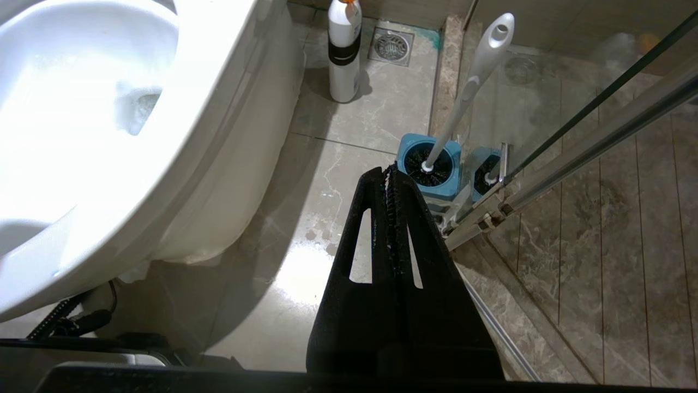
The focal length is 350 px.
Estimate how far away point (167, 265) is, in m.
0.68
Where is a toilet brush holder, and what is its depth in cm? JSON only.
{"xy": [428, 168], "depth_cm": 56.8}
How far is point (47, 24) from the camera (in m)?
0.45
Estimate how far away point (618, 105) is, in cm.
22.9
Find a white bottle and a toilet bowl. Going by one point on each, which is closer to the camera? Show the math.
White bottle: pixel (344, 51), depth ~ 64.8 cm
Toilet bowl: pixel (180, 164), depth ~ 33.0 cm
Depths: 33.0 < 64.8
Answer: toilet bowl
